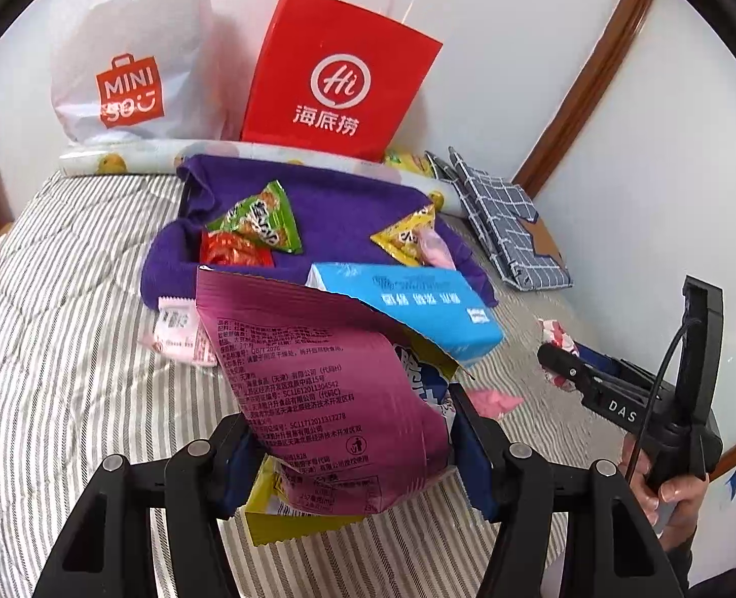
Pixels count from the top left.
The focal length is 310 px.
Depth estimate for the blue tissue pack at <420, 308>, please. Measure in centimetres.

22.9

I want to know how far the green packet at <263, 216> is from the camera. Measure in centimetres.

26.2

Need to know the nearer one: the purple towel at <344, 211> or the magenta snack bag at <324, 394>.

magenta snack bag

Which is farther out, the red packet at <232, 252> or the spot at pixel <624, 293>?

spot at pixel <624, 293>

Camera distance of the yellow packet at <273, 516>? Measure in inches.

3.4

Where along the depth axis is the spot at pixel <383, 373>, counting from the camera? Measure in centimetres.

8.9

